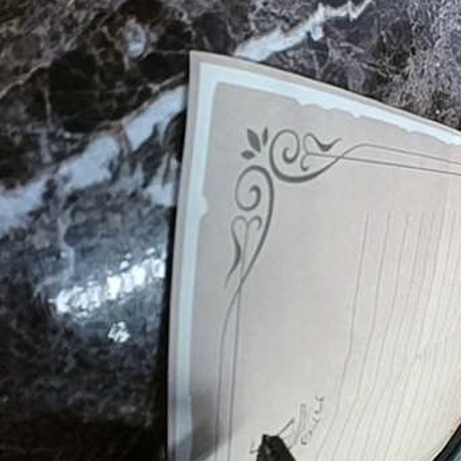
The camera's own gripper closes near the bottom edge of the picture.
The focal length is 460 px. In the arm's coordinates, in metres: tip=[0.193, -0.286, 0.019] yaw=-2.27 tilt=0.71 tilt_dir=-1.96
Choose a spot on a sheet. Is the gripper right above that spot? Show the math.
Sheet: at (347, 230)
Going straight down, the gripper lands at: (194, 441)
Offset right in the picture: about 0.052 m
Offset up in the picture: about 0.041 m
Picture right, in the arm's axes = (cos(yaw), sin(yaw)) = (cos(-2.27), sin(-2.27)) = (-0.644, -0.765)
Picture up, in the arm's axes = (-sin(yaw), cos(yaw)) = (0.765, -0.644)
Move = offset right * picture right + offset up * picture up = 0.052 * (-0.644, -0.765) + 0.041 * (0.765, -0.644) = (-0.002, -0.066) m
New position = tip + move = (0.193, -0.286) + (-0.002, -0.066) = (0.191, -0.352) m
Length of the move = sqrt((-0.002)^2 + (-0.066)^2) = 0.066 m
Lined up (within 0.02 m)? 0.066 >= 0.02, so no
